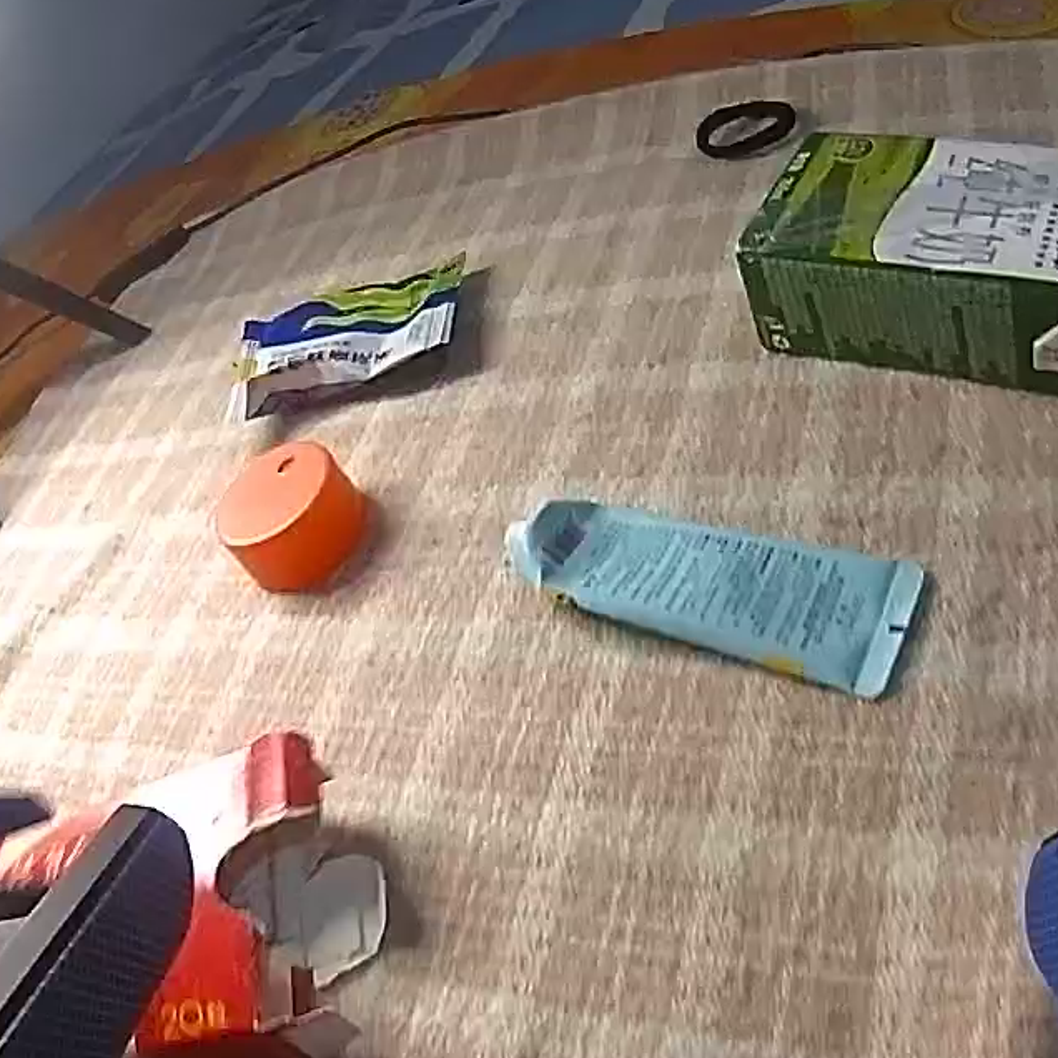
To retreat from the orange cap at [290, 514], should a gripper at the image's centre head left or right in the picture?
right
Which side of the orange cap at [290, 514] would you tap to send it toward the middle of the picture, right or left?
left
